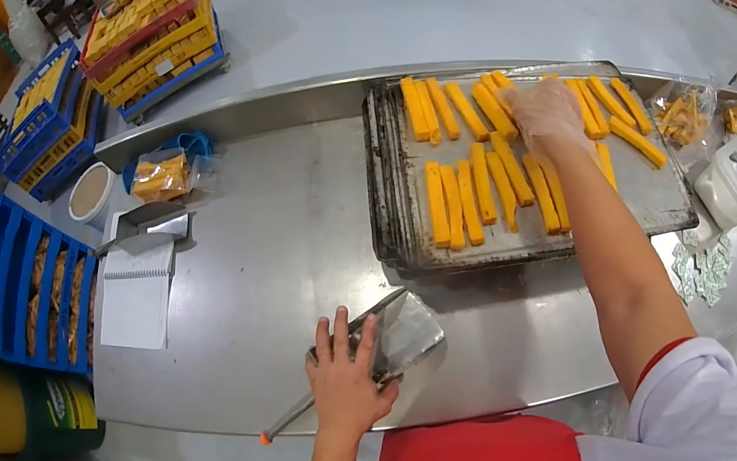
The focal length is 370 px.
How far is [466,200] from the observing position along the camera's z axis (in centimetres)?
47.4

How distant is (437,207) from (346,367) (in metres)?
0.238

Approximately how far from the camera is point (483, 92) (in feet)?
1.779

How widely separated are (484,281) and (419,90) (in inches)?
12.91

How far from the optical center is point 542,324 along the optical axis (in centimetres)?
54.4

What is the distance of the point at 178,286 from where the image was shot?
64.5 cm

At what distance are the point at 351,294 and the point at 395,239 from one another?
142 millimetres

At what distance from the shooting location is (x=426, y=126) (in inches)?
20.96

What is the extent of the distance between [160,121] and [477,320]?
1864 mm

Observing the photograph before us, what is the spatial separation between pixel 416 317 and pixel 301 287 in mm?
199

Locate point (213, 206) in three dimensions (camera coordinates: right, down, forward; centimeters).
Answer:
(-31.3, -5.0, 69.4)

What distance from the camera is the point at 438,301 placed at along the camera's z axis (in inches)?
22.72

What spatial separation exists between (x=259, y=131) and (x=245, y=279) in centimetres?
31.0

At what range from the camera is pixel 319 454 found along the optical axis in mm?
381

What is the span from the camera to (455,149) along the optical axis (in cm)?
53.4

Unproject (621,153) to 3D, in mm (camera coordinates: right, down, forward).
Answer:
(402, -132, 485)

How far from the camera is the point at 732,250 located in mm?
506

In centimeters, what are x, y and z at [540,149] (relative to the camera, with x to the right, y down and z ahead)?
(20.5, -10.2, 40.4)
